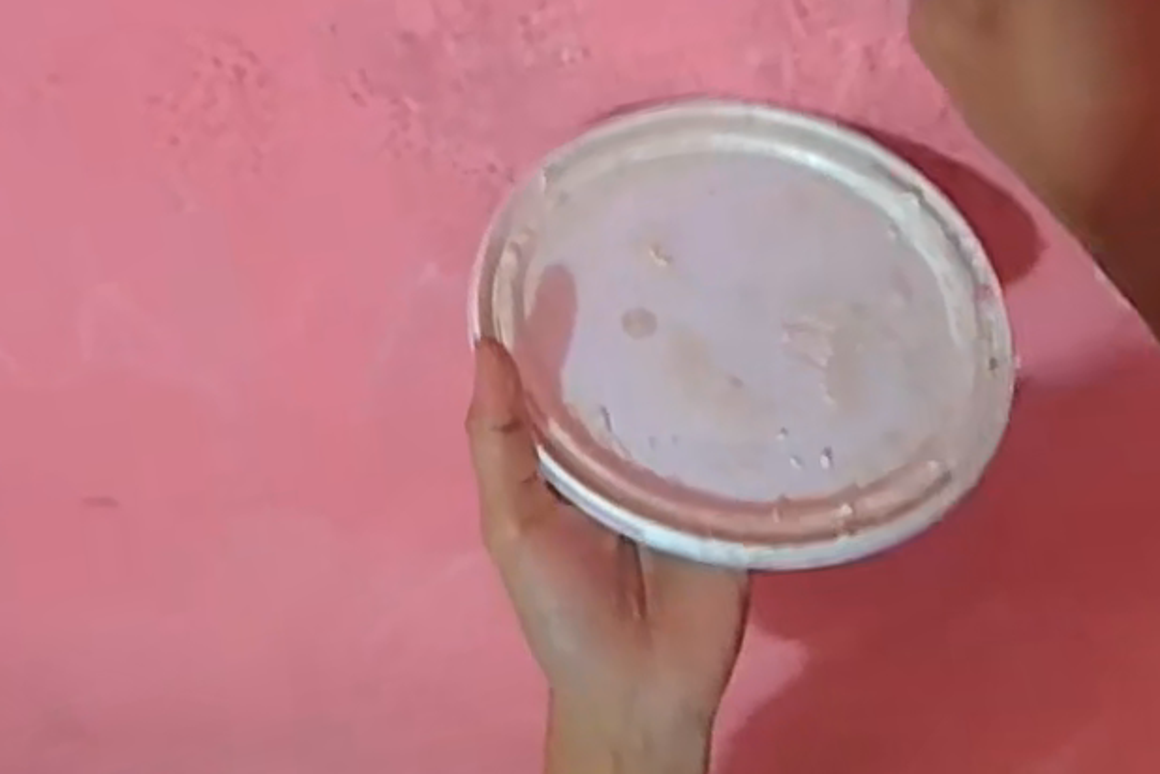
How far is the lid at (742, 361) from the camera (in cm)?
37.3
